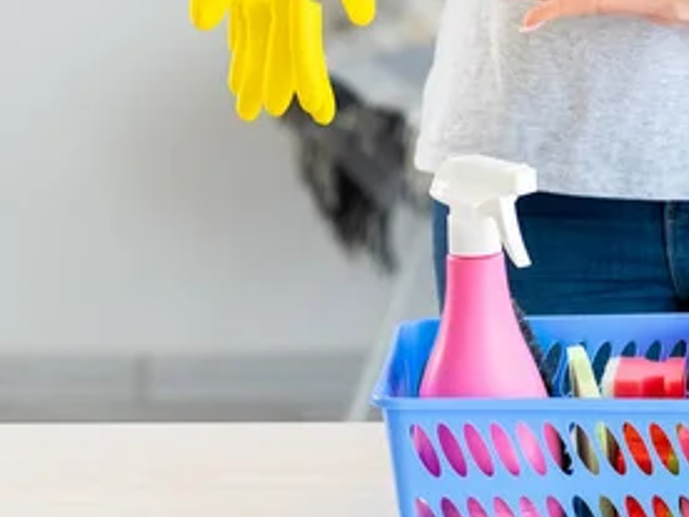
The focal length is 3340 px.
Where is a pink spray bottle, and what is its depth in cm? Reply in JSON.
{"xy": [488, 310], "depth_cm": 197.4}
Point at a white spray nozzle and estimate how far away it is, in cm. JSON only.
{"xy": [483, 206], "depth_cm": 196.0}
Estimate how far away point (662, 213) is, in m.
2.31
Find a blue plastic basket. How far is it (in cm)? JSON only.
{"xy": [625, 463], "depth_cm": 192.3}
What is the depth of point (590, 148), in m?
2.32
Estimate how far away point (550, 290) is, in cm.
234.5
